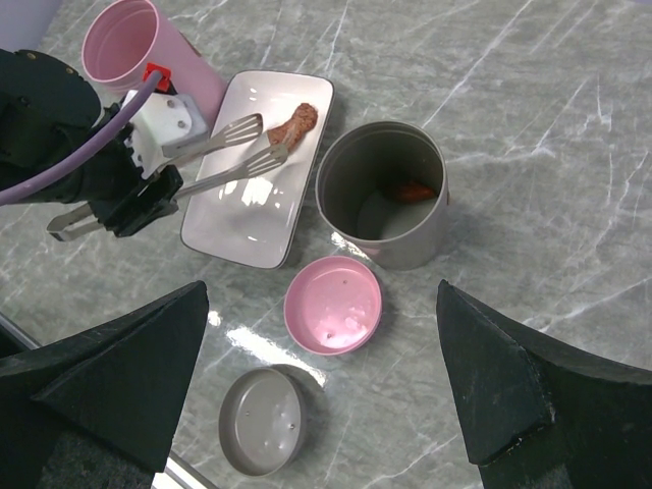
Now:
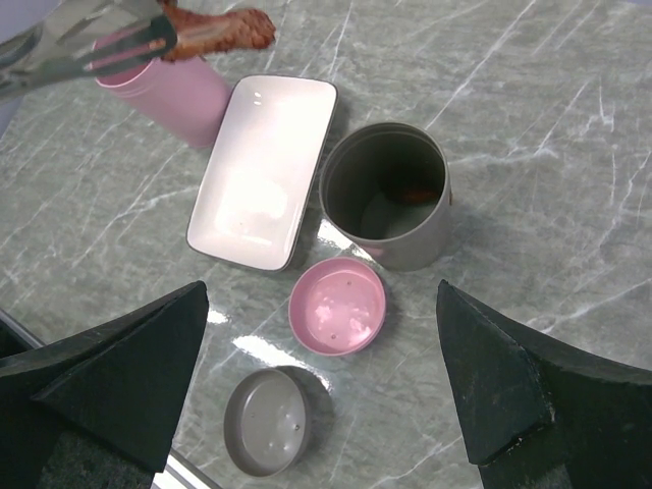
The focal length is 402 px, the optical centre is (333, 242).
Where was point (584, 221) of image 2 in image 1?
[580, 221]
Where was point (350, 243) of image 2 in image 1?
[347, 242]
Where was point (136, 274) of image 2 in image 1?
[129, 271]
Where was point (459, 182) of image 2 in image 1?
[456, 181]
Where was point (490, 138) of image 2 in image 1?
[487, 136]
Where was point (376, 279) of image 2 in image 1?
[372, 278]
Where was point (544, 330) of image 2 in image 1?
[541, 330]
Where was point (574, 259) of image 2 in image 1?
[570, 259]
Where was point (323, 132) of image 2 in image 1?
[319, 130]
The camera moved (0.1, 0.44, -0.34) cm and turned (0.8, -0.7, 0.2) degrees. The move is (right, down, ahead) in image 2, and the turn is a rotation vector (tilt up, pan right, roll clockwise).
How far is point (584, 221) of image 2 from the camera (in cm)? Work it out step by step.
Match in image 1: (580, 221)
Lens distortion: small
Corrected for the turn = (580, 221) rotated by (-0.8, 0.7, -0.2) degrees = (587, 226)
Shift in y = 226 − 221 = 5 px, too small to triangulate
Depth ≈ 41.3 cm
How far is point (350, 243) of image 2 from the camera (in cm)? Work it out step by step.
Match in image 1: (347, 242)
Lens distortion: small
Corrected for the turn = (347, 242) rotated by (-0.8, 0.7, -0.2) degrees = (352, 248)
Shift in y = 248 − 243 = 5 px, too small to triangulate
Depth ≈ 48.3 cm
